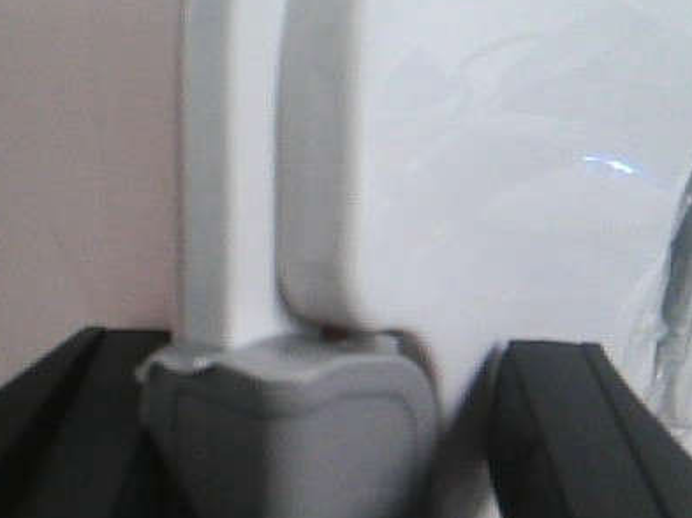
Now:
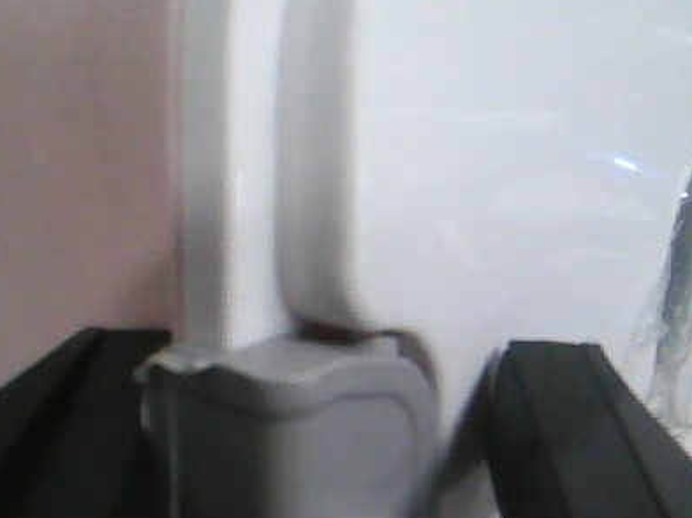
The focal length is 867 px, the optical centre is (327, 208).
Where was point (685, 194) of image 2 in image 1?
[684, 195]
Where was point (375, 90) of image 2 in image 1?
[378, 84]
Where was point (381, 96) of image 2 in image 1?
[383, 89]
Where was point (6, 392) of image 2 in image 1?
on the gripper
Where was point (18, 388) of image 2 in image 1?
on the gripper
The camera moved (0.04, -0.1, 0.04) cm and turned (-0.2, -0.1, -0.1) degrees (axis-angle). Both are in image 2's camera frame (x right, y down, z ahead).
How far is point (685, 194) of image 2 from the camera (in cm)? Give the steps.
Match in image 1: (684, 195)
Lens distortion: small
Without the rotation = (684, 195) rotated by (0.2, 0.1, 0.1) degrees = (686, 193)
Parallax in x = 686 - 685 = 1 px, too small to triangulate
Estimated depth ≈ 15.1 cm
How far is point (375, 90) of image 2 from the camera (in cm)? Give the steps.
Match in image 1: (378, 84)
Lens distortion: small
Without the rotation = (378, 84) rotated by (0.2, 0.1, 0.1) degrees = (380, 81)
Parallax in y = 81 - 90 = -9 px, too small to triangulate
Estimated depth ≈ 8.9 cm
